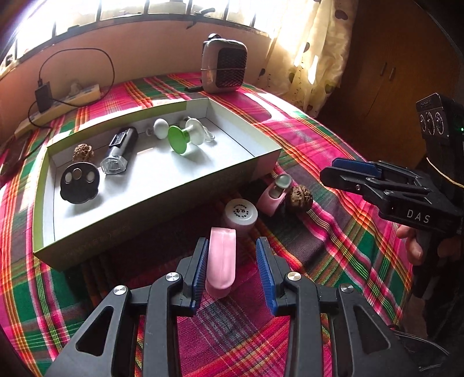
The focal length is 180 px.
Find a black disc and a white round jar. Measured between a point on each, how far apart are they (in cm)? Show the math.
Black disc: at (79, 182), depth ≈ 11.9 cm
White round jar: at (240, 216), depth ≈ 13.7 cm
Gap across the image ≈ 14.9 cm
Depth gap = 13.7 - 11.9 = 1.8 cm
Distance = sqrt(gap across the image^2 + depth gap^2) = sqrt(14.9^2 + 1.8^2) = 15.0 cm
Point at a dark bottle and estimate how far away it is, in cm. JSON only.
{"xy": [120, 149], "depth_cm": 15.4}
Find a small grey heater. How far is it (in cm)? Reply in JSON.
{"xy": [224, 62], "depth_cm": 29.9}
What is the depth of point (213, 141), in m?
0.224
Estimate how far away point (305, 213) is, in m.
0.178
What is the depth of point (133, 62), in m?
0.350
